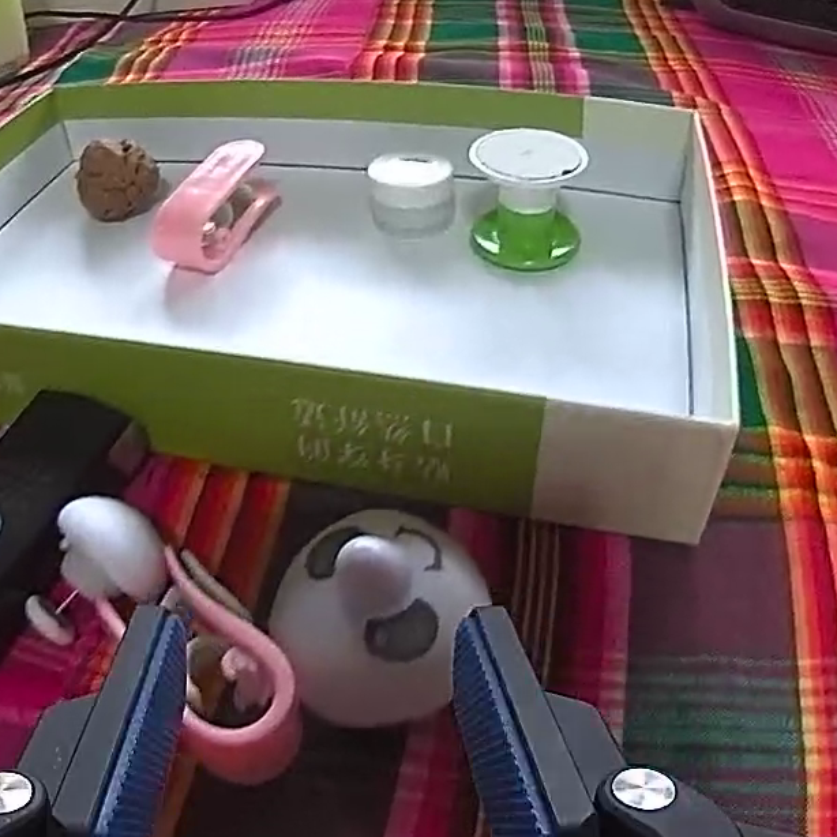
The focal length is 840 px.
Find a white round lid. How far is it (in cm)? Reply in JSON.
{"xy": [518, 156], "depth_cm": 22.4}
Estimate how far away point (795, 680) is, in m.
0.138
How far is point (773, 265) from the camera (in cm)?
23.0
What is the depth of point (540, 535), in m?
0.172
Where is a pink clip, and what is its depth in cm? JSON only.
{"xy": [222, 205], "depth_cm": 24.4}
